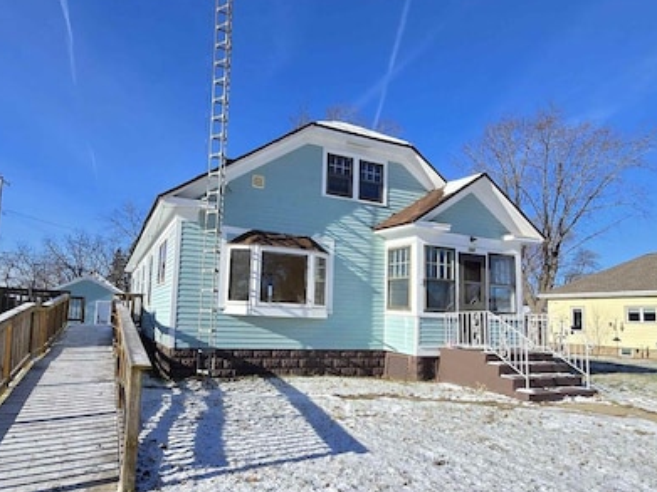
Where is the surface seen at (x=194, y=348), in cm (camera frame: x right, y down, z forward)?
(-260, 199, 872)

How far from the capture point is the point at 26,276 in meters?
42.0

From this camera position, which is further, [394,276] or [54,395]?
[394,276]

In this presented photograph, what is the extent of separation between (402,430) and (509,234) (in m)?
7.09

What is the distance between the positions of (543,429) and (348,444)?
9.47 feet

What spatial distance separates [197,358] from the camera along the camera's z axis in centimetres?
871

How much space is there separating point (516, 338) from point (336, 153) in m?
5.38

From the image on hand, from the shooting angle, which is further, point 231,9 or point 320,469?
point 231,9

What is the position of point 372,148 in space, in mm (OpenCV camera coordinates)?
(958, -2184, 10924)

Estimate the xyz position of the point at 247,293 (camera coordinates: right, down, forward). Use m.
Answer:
(-1.62, 0.95, 9.11)

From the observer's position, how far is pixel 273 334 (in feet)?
30.8

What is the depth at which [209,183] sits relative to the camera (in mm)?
9105

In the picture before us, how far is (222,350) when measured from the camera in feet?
29.3

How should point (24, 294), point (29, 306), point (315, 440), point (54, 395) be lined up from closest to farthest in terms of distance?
1. point (315, 440)
2. point (54, 395)
3. point (29, 306)
4. point (24, 294)

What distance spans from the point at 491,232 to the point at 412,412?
19.1 ft

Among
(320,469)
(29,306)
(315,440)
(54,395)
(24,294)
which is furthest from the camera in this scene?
(24,294)

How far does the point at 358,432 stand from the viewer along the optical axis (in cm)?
543

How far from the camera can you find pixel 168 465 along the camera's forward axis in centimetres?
399

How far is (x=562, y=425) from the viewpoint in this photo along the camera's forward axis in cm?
641

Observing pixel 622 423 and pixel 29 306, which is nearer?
pixel 622 423

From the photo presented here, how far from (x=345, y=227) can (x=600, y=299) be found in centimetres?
1687

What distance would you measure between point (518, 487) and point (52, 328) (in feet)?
40.5

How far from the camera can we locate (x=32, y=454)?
4026 millimetres
